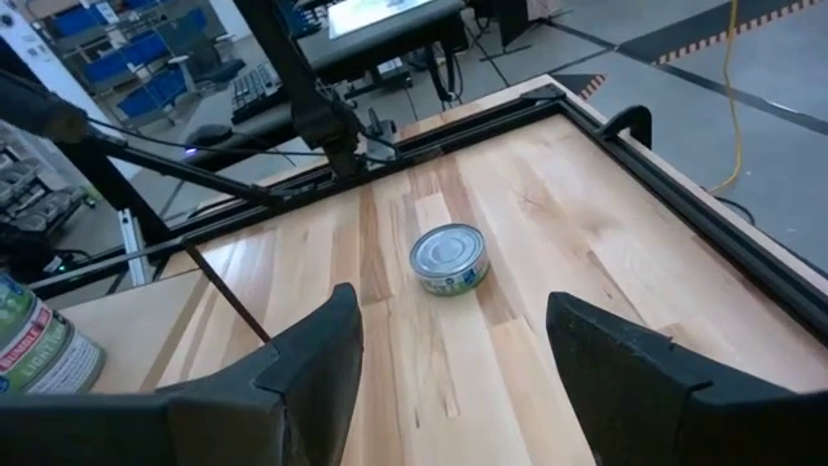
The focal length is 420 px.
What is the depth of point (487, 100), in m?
0.810
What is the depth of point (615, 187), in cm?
50.7
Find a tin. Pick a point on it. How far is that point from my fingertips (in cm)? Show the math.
Where the fingertips would meet: at (460, 308), depth ≈ 10.9 cm
Tin: at (449, 259), depth ≈ 45.6 cm
Forward = object depth − fingertip depth = 45.6 − 10.9 = 34.7 cm
Right of the fingertips ≈ 2.2 cm
Down from the fingertips ≈ 0.6 cm
Total distance = √(forward² + right² + down²) = √(34.7² + 2.2² + 0.6²) = 34.8 cm
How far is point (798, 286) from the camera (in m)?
0.323
